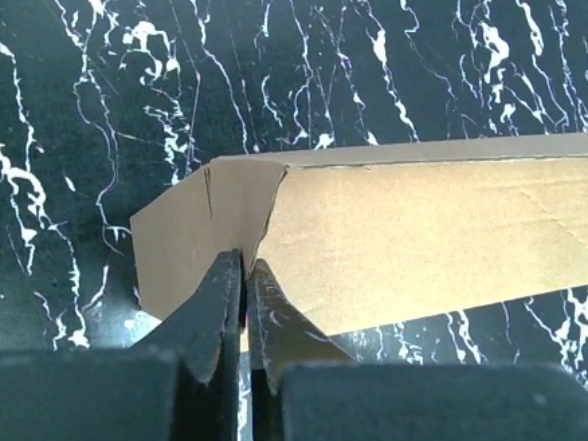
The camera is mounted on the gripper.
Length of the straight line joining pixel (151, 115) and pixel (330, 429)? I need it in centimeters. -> approx. 33.7 centimeters
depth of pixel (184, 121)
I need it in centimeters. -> approx. 35.3 centimeters
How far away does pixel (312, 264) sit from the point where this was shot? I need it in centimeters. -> approx. 17.4 centimeters
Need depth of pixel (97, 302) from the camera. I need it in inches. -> approx. 12.5 inches
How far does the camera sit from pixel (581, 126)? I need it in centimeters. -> approx. 51.2 centimeters
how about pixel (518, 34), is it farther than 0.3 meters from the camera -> yes
